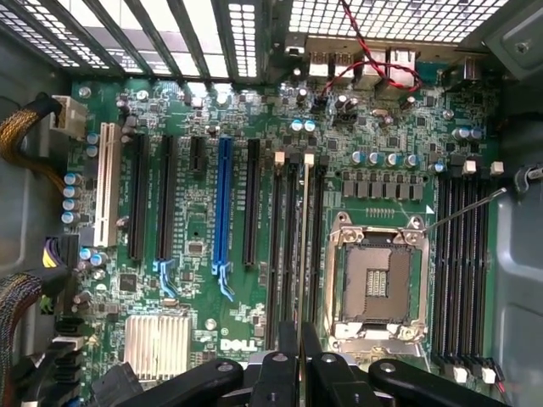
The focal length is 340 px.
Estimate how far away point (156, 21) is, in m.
0.172
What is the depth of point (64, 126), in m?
0.220
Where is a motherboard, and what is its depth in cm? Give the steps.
Pixel: (231, 212)
Opposite edges: (79, 240), (494, 217)
Span in pixels = √((494 - 79)² + (240 - 217)²) = 416 px
Actual span ≈ 31.0 cm
Distance = focal length × actual span / span in pixels = 340 × 31.0 / 416 = 25.3 cm
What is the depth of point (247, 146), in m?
0.240
